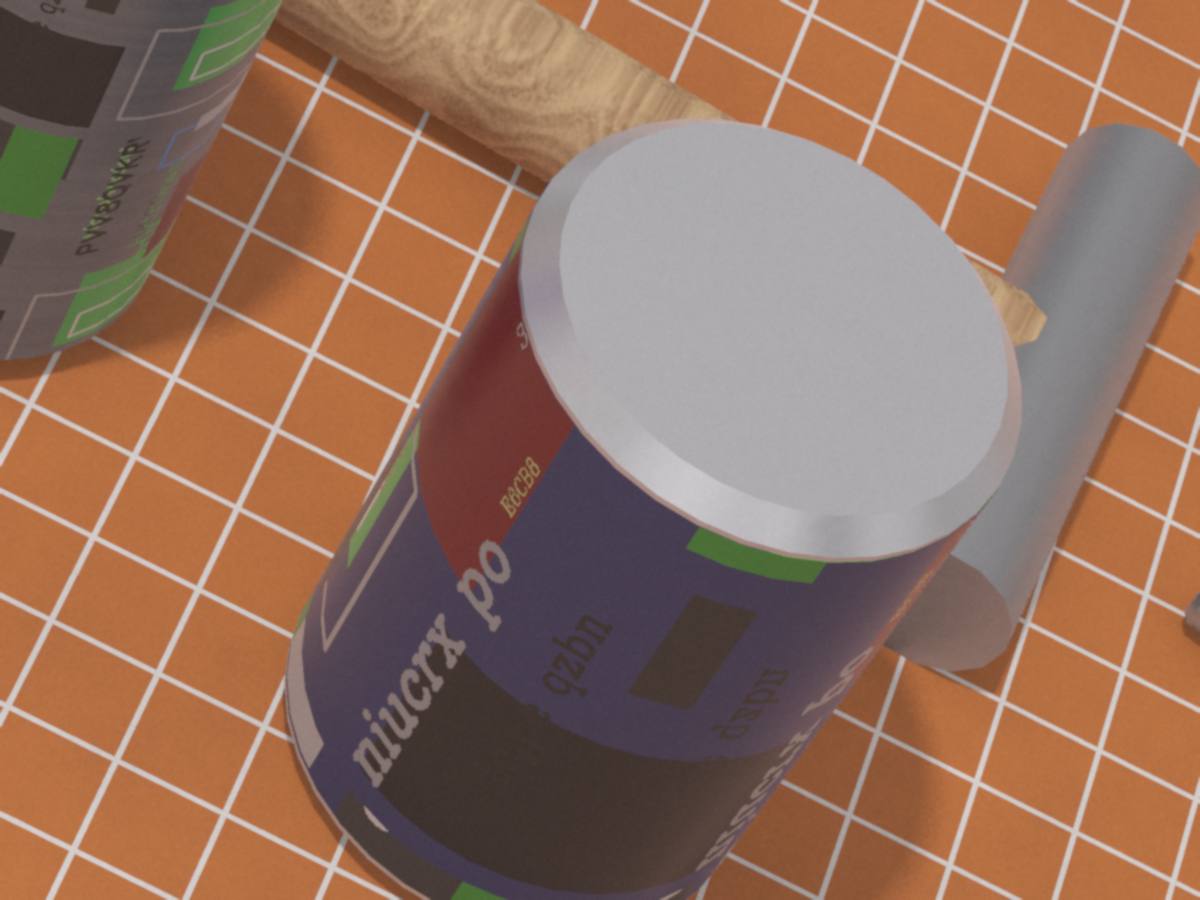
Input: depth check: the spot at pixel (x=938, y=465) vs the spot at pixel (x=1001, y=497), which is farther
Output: the spot at pixel (x=1001, y=497)
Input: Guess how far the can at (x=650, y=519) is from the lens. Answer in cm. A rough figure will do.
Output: 65 cm
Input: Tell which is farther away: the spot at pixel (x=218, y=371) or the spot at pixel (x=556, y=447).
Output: the spot at pixel (x=218, y=371)
